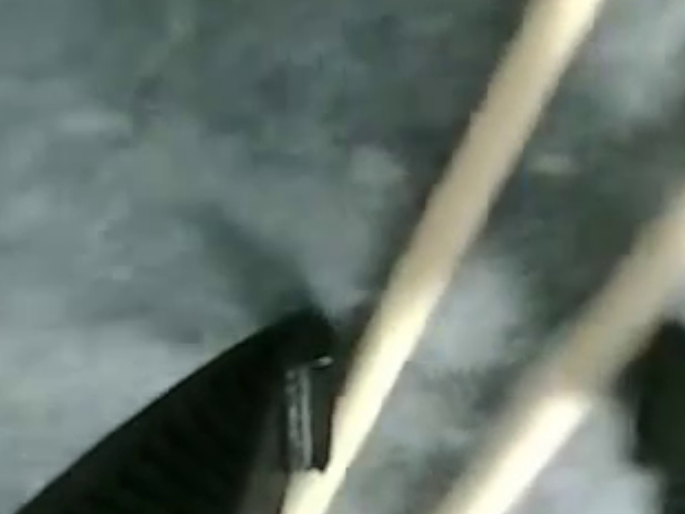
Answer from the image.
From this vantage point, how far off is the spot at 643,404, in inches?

4.4 in

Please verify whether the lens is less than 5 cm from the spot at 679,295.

No

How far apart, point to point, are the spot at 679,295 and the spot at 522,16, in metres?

0.037 m

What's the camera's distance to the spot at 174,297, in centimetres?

11.3 cm

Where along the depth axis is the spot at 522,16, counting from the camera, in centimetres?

9.4 cm

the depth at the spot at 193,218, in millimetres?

108 mm

